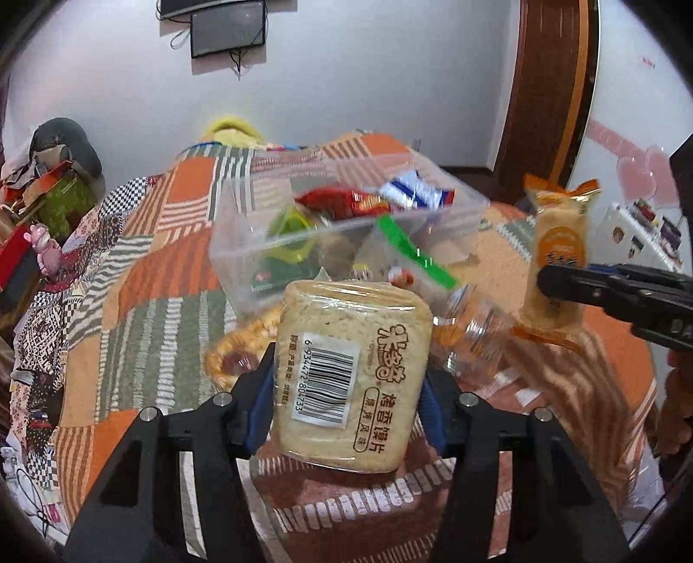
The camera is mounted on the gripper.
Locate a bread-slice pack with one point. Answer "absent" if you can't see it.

(351,380)

